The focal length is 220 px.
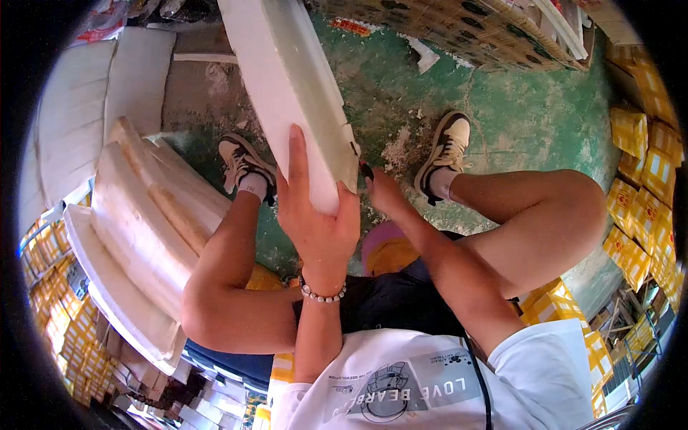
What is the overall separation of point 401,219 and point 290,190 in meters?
0.27

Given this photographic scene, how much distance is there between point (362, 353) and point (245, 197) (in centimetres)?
45.2

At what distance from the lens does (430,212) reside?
0.72m

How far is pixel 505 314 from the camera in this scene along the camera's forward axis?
235mm

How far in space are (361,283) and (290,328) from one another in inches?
7.27

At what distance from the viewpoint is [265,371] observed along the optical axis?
83.0 cm

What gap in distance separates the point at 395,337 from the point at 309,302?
0.16m

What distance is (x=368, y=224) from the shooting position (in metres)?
0.76

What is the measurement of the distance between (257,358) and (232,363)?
0.791 ft

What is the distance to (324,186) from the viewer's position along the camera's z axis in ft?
0.75

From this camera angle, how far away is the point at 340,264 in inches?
10.07

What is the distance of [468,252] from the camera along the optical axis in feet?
1.11

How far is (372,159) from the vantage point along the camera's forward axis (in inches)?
25.56

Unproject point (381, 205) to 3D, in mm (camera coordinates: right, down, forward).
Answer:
(57, -25, 478)

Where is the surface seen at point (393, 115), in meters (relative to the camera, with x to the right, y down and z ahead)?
(0.109, -0.289, 0.575)

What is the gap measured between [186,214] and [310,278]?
0.41 metres

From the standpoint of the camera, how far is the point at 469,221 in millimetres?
733

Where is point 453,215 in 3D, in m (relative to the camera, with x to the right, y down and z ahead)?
(0.347, -0.006, 0.719)
